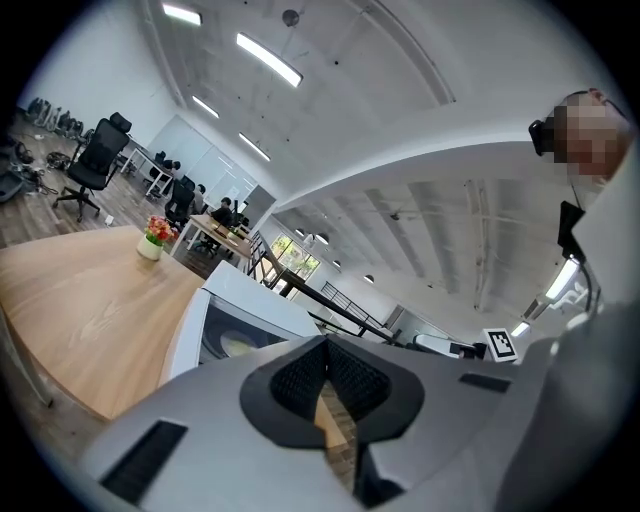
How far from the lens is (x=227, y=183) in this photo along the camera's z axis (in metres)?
4.162

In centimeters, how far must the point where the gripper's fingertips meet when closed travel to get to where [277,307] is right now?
44.3

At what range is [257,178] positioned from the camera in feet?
15.096

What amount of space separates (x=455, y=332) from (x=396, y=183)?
7.012 m

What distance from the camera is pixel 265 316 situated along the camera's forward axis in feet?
1.275

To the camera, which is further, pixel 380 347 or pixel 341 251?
pixel 341 251

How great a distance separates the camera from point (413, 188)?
8.290 feet

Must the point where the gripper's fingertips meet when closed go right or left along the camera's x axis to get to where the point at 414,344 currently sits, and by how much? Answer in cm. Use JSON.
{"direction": "right", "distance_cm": 14.1}

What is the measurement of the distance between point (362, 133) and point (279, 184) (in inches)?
145.12

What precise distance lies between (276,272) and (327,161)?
3.223 metres

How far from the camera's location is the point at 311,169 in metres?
3.913

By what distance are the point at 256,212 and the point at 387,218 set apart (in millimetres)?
4347

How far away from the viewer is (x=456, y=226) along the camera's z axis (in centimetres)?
242.2

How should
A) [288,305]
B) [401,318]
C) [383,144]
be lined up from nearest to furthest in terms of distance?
[288,305]
[383,144]
[401,318]

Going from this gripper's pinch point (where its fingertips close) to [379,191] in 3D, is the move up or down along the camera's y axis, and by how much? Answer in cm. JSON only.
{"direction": "up", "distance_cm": 163.7}

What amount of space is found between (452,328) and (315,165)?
303.44 inches

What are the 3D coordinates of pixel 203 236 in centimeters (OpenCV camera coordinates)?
(-250.1, -47.1, 269.7)

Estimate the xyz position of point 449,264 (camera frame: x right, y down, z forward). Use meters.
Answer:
(3.470, 0.157, 3.399)

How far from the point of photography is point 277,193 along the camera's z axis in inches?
200.76

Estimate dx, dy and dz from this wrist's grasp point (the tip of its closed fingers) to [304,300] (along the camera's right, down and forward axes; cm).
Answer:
(-75.9, 174.8, 622.1)

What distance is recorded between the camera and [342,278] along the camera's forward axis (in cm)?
662.0

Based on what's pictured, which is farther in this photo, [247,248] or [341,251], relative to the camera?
[341,251]

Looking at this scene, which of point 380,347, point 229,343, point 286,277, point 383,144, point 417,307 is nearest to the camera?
point 380,347

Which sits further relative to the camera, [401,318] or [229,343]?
[401,318]

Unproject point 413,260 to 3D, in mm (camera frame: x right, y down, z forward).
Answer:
(2990, 58, 4501)

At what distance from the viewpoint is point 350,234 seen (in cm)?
577.5

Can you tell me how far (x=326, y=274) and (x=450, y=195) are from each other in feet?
16.895
